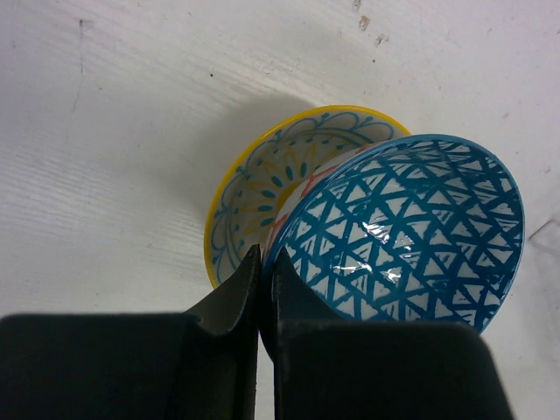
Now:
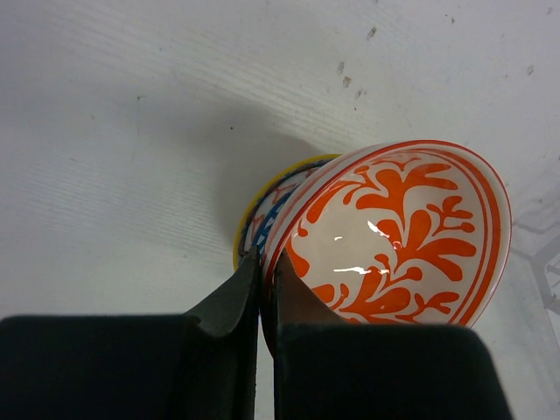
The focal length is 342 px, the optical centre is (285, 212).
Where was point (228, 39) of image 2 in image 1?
out of view
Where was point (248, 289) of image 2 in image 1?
on the gripper
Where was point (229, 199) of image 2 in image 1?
[208, 172]
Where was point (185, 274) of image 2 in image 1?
[149, 270]
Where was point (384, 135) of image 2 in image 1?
[408, 98]
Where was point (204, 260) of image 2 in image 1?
[174, 252]
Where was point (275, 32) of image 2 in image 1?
out of view
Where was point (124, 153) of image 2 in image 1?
[62, 101]
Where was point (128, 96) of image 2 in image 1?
[64, 18]
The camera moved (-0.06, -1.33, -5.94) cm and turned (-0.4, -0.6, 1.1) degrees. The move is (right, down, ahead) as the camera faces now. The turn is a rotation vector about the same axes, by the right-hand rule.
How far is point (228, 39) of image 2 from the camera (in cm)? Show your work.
Same point in image 1: out of view, so can't triangulate
Estimated depth: about 21.5 cm
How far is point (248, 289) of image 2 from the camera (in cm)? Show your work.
Same point in image 1: it moves with the camera, so can't triangulate
Estimated depth: about 9.8 cm
